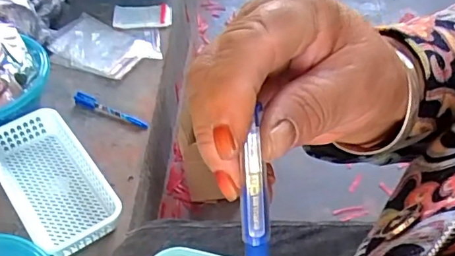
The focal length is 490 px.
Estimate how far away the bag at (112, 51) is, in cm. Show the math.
Edge pixels: (54, 35), (160, 59)
Real size across the line of sight ≈ 22.1 cm
Size in the image = √((160 - 54)² + (59 - 35)²) = 109 px
Distance = focal length · real size / size in the image = 490 · 22.1 / 109 = 99.3 cm
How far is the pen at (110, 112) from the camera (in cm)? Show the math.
Edge pixels: (73, 96), (148, 127)
Real size across the line of sight ≈ 14.4 cm
Size in the image = √((148 - 73)² + (127 - 96)²) = 81 px
Distance = focal length · real size / size in the image = 490 · 14.4 / 81 = 87.1 cm
